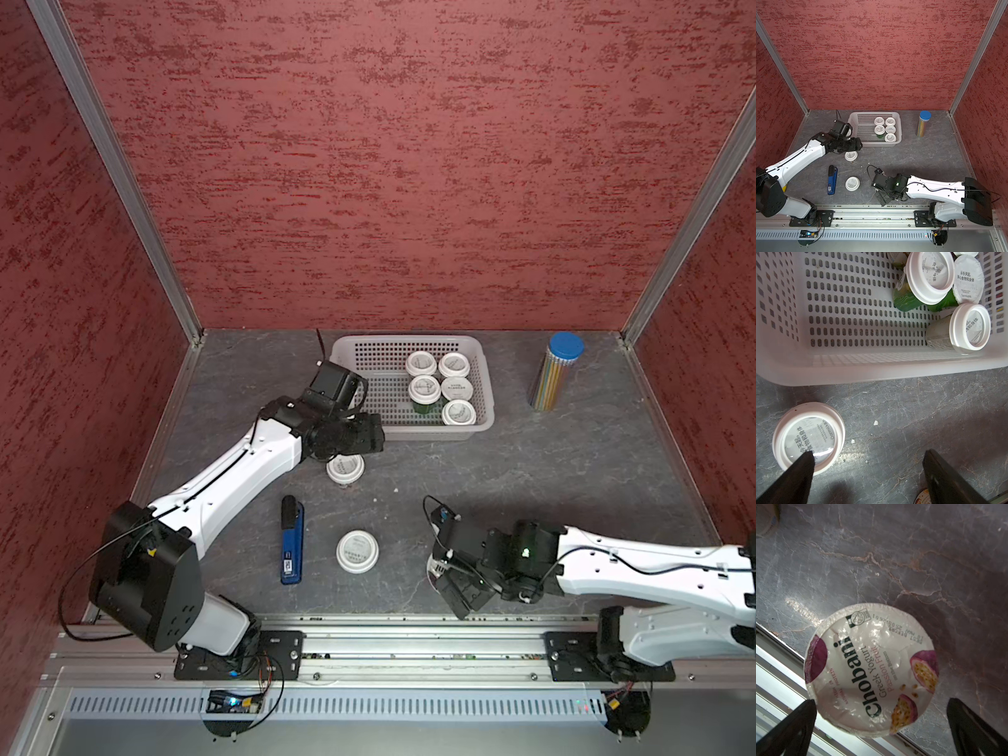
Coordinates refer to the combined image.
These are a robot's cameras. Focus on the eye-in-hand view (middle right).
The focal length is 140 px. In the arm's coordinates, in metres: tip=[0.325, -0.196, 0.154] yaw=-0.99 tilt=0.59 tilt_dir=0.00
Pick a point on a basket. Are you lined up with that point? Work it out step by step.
Basket: pixel (865, 374)
Where the gripper would land: (838, 411)
Offset right in the image: about 0.010 m
Offset up in the image: about 0.053 m
Image right, in the arm's axes = (cos(yaw), sin(yaw)) = (cos(-0.99), sin(-0.99)) = (0.549, -0.836)
Image up, in the arm's axes = (-sin(yaw), cos(yaw)) = (0.836, 0.549)
Move = offset right * image right + offset up * image up = 0.010 * (0.549, -0.836) + 0.053 * (0.836, 0.549) = (0.050, 0.021) m
Goal = tip + move = (0.325, -0.196) + (0.050, 0.021) = (0.375, -0.175) m
Distance to move = sqrt(0.050^2 + 0.021^2) = 0.054 m
Lined up (within 0.02 m)? 0.054 >= 0.02, so no
